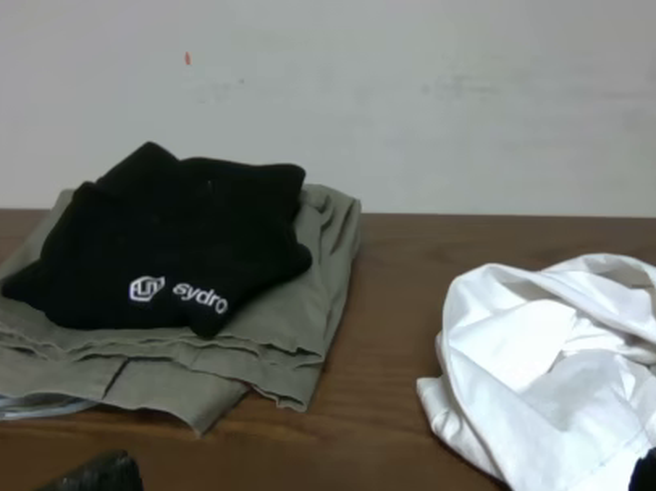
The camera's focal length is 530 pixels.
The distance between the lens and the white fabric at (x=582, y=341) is 350 mm.
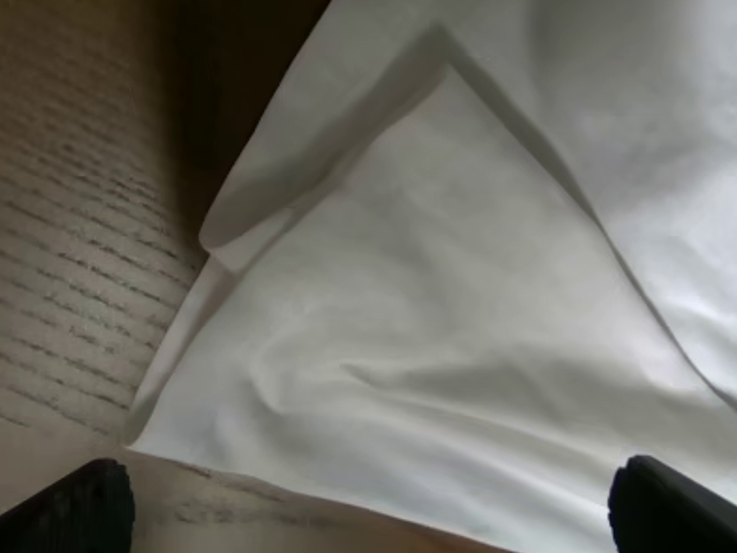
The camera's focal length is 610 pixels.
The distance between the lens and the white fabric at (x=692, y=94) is 166 mm.
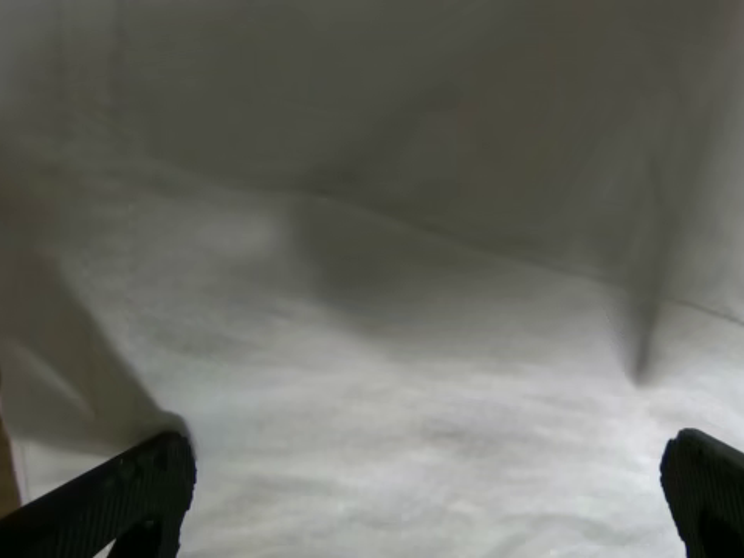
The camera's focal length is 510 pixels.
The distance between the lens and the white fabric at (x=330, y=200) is 83 mm.
